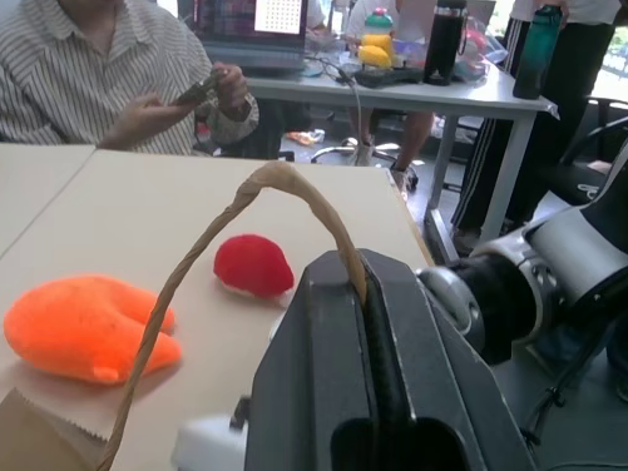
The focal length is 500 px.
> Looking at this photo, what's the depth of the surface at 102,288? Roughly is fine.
0.36 m
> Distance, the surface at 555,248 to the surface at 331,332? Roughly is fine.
0.30 m
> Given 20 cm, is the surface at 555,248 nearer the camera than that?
no
